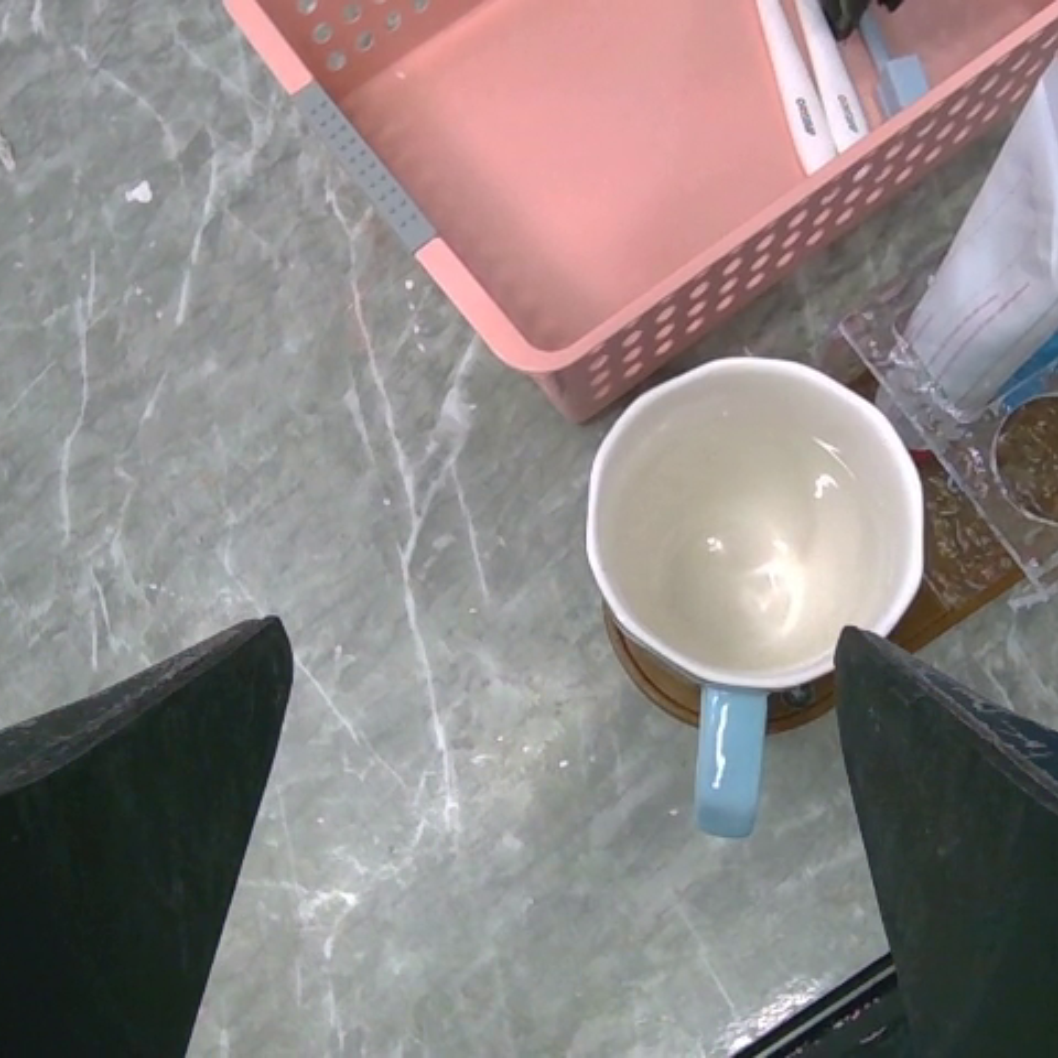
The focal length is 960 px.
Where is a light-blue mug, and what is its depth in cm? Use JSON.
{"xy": [752, 490], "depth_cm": 27.8}
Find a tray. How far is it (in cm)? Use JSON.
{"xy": [556, 133], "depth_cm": 41.4}
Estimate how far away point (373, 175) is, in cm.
32.2
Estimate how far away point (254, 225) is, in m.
0.419
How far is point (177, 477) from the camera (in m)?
0.397
